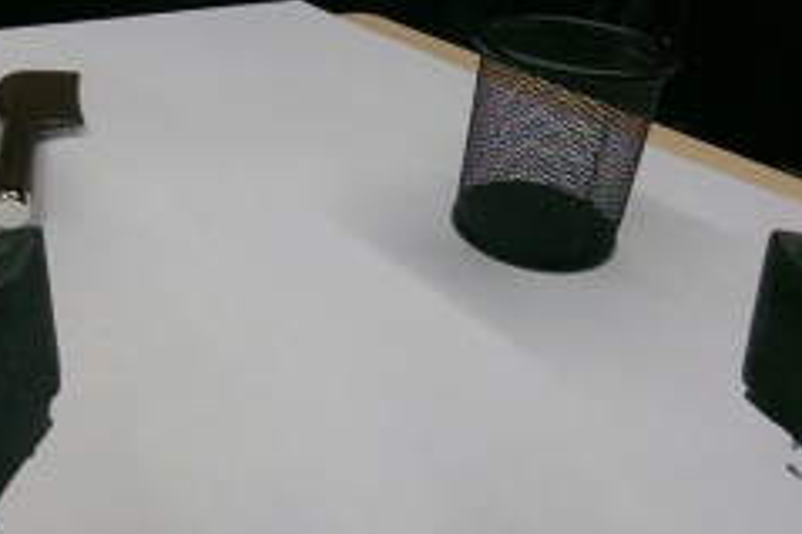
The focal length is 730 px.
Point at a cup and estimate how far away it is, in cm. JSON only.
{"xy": [572, 72], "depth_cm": 29.8}
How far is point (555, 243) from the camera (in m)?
0.34
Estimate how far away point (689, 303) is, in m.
0.33
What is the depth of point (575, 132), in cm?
31.2
